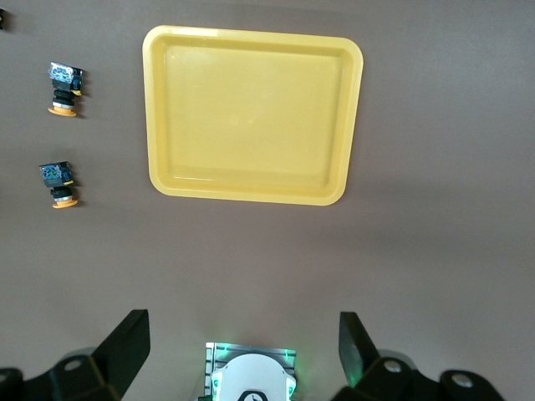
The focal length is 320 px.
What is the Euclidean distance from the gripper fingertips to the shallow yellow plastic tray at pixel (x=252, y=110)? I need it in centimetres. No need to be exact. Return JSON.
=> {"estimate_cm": 43}
